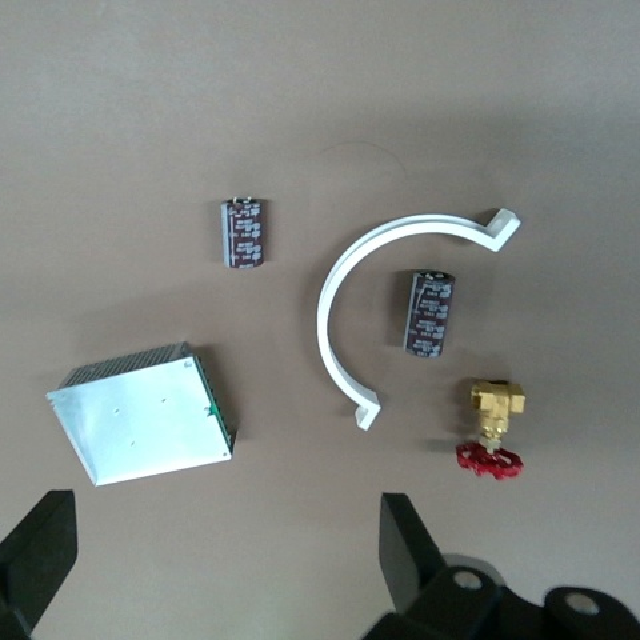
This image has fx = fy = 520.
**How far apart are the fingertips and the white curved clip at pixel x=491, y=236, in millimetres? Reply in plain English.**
Straight-line range from the fingertips to the white curved clip at pixel x=491, y=236: 286 millimetres.

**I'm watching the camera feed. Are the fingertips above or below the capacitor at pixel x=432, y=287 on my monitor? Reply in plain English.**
The fingertips appear below the capacitor at pixel x=432, y=287 in the image.

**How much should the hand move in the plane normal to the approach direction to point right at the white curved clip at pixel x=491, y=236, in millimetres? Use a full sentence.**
To center the white curved clip at pixel x=491, y=236 on the tool axis, the gripper moves 171 millimetres to the right and 107 millimetres up.

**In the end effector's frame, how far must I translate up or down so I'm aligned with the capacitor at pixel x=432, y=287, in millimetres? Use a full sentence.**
For the arm to point straight at the capacitor at pixel x=432, y=287, its up/down shift in the end effector's frame is 71 millimetres up.

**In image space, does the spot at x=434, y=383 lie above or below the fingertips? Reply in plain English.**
In the camera image, the spot at x=434, y=383 is above the fingertips.

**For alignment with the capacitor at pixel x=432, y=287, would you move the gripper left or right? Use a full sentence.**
To reach the capacitor at pixel x=432, y=287, the hand has to go right.

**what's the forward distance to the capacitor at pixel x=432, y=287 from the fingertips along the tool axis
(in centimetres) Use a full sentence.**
For the fingertips to be even with the capacitor at pixel x=432, y=287, the arm must advance 21.6 centimetres.

